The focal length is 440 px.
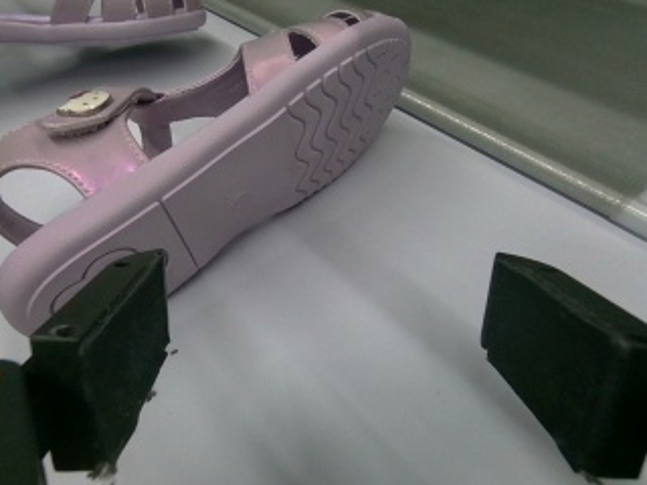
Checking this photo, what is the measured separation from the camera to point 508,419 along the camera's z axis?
0.455 feet

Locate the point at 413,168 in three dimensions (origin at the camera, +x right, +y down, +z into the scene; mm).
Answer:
(41, -34, 209)

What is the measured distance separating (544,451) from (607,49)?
24.4cm

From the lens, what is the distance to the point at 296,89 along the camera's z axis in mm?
138

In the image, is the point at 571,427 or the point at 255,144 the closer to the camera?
the point at 571,427

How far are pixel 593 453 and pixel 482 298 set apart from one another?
0.094 m

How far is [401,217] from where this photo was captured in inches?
7.49

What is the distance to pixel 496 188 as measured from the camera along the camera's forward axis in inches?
7.91

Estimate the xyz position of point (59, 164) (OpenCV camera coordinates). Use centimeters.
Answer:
(-7.8, -2.3, 12.3)

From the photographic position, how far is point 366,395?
14.2 cm

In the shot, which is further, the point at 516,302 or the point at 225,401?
the point at 225,401

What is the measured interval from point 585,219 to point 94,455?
0.194 metres

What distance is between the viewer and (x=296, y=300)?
0.538ft

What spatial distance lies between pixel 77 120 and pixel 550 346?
0.136 meters

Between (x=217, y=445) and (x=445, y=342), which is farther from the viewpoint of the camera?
(x=445, y=342)

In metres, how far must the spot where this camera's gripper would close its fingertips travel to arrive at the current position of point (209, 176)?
0.047

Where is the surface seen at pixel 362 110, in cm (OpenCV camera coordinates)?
(1.5, -5.2, 17.4)

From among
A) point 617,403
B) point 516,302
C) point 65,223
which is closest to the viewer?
point 617,403

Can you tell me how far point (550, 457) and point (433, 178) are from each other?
11.8 cm

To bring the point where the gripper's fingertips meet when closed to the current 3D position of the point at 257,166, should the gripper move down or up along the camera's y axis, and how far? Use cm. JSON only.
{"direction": "up", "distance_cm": 3.2}

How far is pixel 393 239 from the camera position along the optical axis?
182mm

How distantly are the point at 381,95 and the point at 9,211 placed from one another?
0.483ft

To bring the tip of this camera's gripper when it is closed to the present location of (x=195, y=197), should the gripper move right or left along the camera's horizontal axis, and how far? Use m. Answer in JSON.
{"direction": "left", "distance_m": 0.038}

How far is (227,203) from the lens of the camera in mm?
146

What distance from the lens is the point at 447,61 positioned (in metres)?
0.263

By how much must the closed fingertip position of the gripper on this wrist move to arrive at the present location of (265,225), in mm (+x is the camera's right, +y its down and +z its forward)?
(-23, -14, 74)

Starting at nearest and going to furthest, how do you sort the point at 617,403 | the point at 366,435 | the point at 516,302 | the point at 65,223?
the point at 617,403, the point at 516,302, the point at 65,223, the point at 366,435
